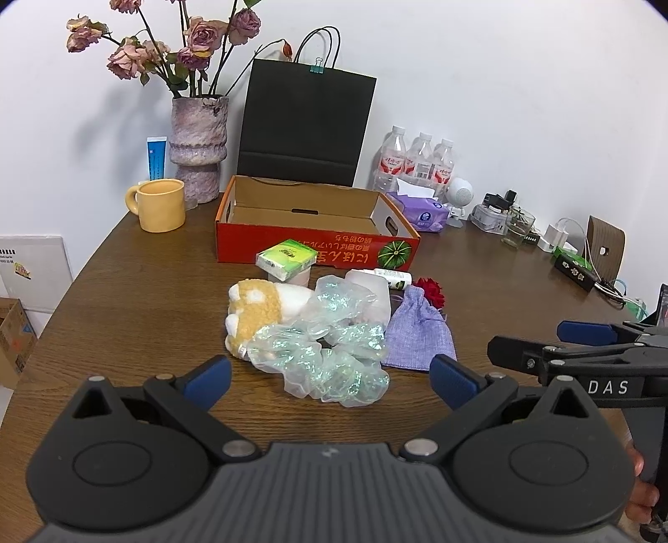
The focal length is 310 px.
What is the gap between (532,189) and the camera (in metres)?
0.883

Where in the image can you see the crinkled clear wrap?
[326, 359]

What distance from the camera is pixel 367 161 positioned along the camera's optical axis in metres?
0.768

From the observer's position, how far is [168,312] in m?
0.361

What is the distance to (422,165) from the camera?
2.438ft

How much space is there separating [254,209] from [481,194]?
0.683 metres

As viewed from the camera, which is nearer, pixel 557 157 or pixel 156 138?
pixel 156 138

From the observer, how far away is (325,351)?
306 millimetres

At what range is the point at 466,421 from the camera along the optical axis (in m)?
0.068

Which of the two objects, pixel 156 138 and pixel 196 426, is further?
pixel 156 138

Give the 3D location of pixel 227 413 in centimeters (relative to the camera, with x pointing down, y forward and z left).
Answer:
(12.7, 26.9, 9.9)

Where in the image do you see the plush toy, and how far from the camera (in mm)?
(255, 309), 321 mm

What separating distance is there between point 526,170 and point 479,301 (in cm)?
63.3

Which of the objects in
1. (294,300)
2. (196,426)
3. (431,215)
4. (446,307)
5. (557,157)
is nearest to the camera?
(196,426)

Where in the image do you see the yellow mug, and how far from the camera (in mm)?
(161, 205), 488 mm

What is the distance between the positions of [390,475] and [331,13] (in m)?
0.809

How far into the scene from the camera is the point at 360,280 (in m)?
0.427

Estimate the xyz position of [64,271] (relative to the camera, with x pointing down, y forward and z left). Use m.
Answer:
(-0.032, 0.752, 0.888)

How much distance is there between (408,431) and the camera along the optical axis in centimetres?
28.8

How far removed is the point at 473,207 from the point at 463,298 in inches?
20.38
